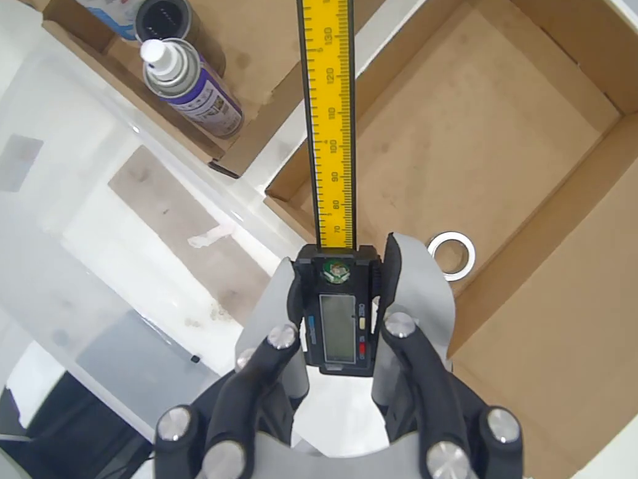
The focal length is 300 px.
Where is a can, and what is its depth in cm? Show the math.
Position in the image: (198, 94)
Opposite edges: (179, 112), (213, 70)
Span in pixels = √((213 − 179)² + (112 − 70)²) = 54 px
Real span ≈ 4.2 cm
Distance from the camera = focal length × real span / span in pixels = 300 × 4.2 / 54 = 23.3 cm
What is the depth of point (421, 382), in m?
0.073
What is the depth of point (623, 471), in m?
0.337
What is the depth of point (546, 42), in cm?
27.9
